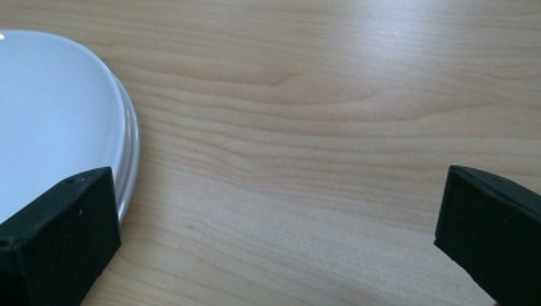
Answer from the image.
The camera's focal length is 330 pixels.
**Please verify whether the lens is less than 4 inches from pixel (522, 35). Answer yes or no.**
no

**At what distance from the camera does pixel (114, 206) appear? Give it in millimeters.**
80 millimeters, roughly.

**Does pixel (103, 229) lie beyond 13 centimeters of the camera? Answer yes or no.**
no

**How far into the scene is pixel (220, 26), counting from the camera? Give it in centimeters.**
Approximately 23.6 centimeters.

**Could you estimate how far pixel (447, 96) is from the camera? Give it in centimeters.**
It's about 19.3 centimeters away.

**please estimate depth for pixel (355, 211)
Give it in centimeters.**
It's 15.8 centimeters away.

